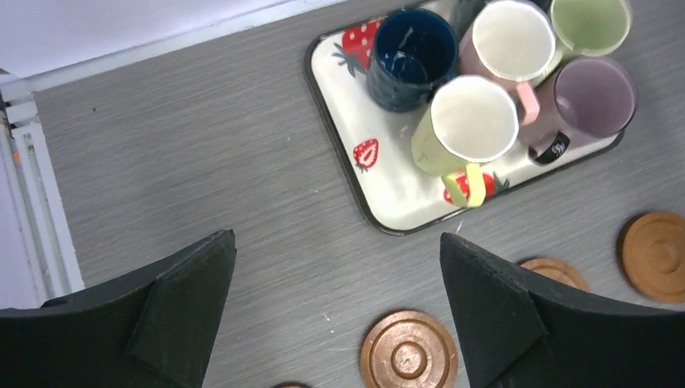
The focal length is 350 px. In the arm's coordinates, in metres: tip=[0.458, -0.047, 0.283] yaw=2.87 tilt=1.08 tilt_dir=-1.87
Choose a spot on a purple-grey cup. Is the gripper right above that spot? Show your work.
Purple-grey cup: at (586, 93)
Spot straight below the gripper: (327, 256)
Offset right in the image ≈ 0.291 m
Offset up in the image ≈ 0.181 m
Image right, in the arm's axes = (cos(yaw), sin(yaw)) = (cos(2.87), sin(2.87)) = (-0.963, 0.268)
Image up, in the arm's axes = (-sin(yaw), cos(yaw)) = (-0.268, -0.963)
Move = offset right · image right + offset up · image up = 0.291 · (-0.963, 0.268) + 0.181 · (-0.268, -0.963) = (-0.329, -0.096) m
New position = tip + move = (0.458, -0.047) + (-0.329, -0.096) = (0.129, -0.143) m
Length of the move = √((-0.329)² + (-0.096)²) = 0.343 m
Lined up (within 0.02 m)? 0.343 ≥ 0.02, so no
